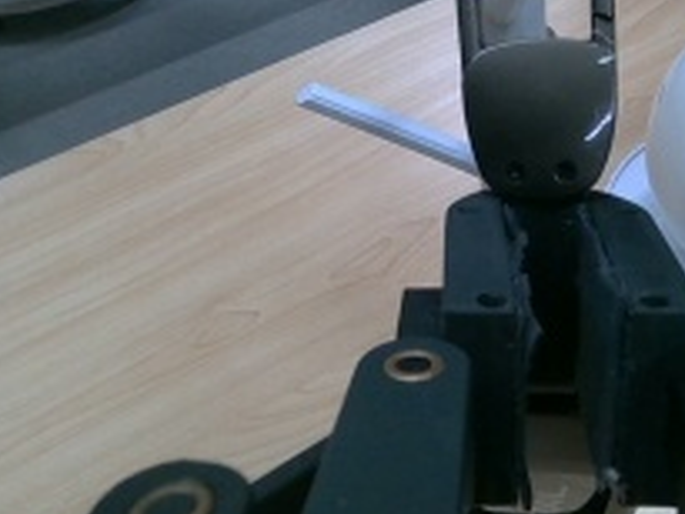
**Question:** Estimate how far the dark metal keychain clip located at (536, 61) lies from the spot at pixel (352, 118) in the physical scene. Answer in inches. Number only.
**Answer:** 3

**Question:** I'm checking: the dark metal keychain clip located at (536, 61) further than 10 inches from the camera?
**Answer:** No

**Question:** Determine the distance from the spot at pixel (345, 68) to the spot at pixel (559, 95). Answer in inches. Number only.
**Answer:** 15

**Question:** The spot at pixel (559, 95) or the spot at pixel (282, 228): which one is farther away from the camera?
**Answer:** spot at pixel (282, 228)

